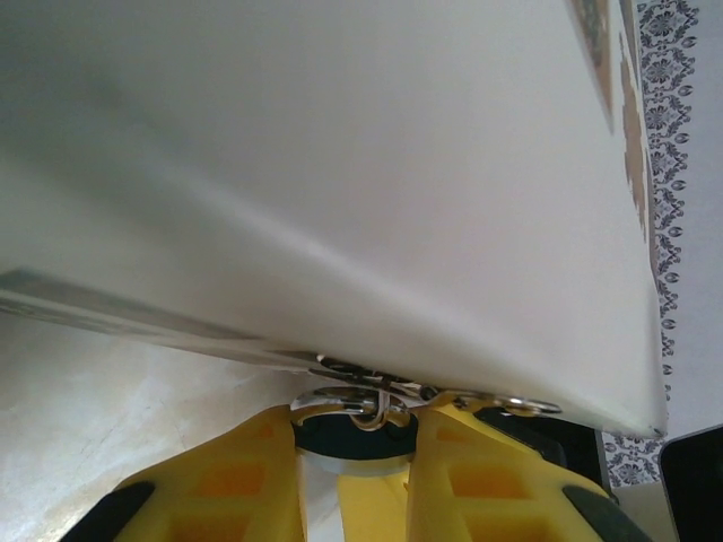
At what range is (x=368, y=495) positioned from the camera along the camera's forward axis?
0.11m

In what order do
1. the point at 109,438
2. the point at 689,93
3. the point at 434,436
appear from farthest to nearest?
the point at 689,93, the point at 109,438, the point at 434,436

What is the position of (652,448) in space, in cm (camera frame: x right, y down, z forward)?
(38.9, 22.7, 57.2)

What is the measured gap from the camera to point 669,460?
0.14 m

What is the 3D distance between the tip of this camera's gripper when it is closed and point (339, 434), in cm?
1.2

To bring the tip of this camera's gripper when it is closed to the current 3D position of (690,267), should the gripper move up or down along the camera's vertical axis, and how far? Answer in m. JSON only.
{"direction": "up", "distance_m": 0.044}

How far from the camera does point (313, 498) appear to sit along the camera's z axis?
182 millimetres

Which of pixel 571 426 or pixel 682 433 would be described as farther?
pixel 682 433

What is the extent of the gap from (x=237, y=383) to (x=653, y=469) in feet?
2.09

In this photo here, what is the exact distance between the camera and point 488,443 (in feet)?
0.25

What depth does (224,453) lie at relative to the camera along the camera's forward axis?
0.239ft

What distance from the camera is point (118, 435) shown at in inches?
4.59

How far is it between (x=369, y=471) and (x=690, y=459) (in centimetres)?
10.9

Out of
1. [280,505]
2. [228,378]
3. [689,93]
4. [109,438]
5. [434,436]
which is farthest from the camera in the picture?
[689,93]

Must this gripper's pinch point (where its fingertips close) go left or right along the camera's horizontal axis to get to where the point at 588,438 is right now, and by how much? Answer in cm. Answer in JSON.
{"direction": "right", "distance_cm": 7.9}

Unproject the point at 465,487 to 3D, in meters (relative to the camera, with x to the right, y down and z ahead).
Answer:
(0.018, 0.034, 0.071)

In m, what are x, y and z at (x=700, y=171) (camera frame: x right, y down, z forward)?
(0.435, -0.130, 0.551)

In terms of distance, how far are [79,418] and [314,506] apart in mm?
109

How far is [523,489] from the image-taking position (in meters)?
0.06

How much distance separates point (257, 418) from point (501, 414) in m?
0.08

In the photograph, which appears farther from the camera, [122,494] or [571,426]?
[571,426]

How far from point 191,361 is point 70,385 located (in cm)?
3.3

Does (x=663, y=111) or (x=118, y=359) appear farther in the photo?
(x=663, y=111)

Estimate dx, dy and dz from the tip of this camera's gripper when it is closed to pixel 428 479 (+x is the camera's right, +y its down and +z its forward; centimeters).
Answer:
(1.0, -0.4, -2.9)

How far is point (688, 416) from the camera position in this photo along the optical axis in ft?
1.82

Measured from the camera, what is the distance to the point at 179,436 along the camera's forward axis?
0.13 meters

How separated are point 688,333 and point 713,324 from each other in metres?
0.03
